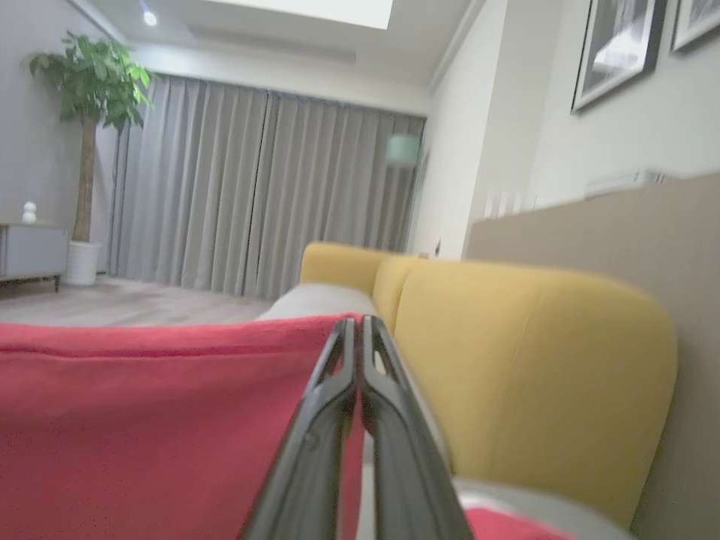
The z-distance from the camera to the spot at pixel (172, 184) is 374.7 cm.
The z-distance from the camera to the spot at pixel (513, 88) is 188.0 cm.
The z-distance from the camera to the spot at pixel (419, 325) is 119.2 cm.
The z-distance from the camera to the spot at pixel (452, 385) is 76.1 cm.
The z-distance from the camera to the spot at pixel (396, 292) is 177.8 cm.
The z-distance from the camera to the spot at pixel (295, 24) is 311.8 cm.
